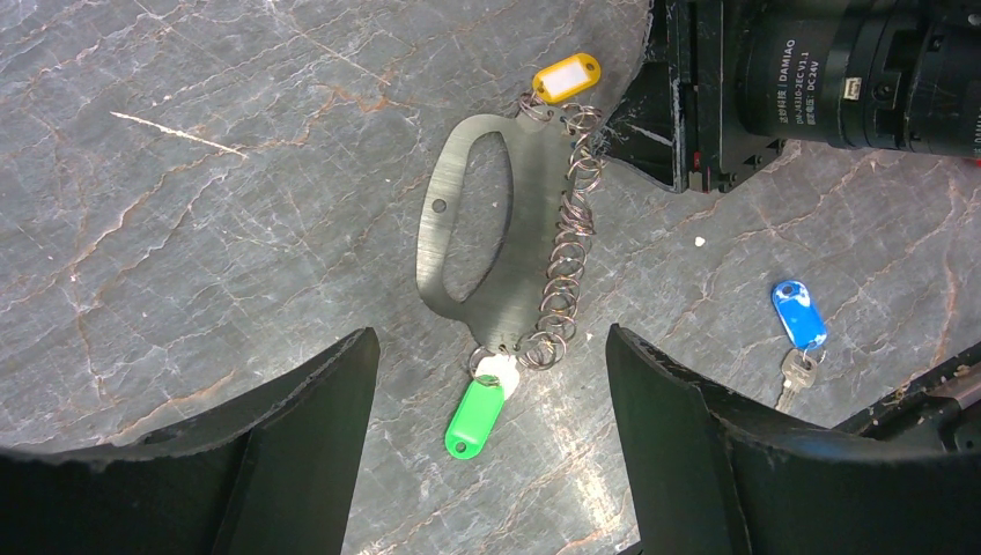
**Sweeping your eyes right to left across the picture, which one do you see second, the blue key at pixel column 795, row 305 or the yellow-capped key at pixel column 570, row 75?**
The yellow-capped key.

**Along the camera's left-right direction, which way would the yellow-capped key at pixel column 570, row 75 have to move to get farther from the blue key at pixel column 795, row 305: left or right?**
Left.

